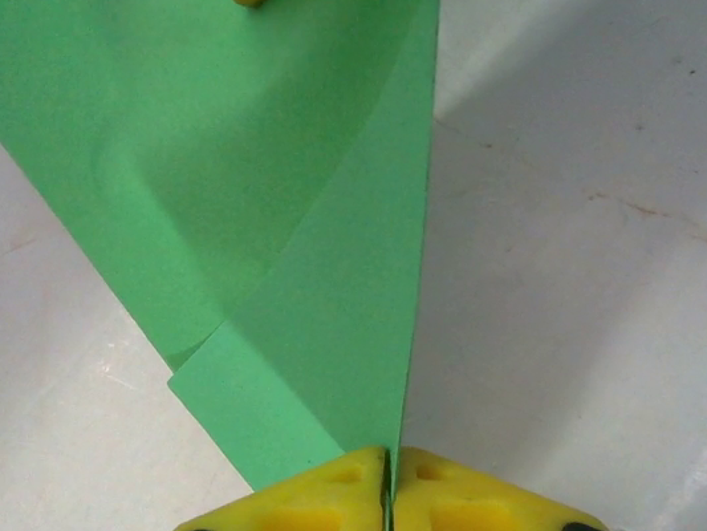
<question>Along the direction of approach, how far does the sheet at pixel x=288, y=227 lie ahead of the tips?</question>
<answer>45 mm in the pointing direction.</answer>
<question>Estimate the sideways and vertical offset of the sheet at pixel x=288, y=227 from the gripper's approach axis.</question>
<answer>Move 23 mm to the left and 30 mm up.</answer>
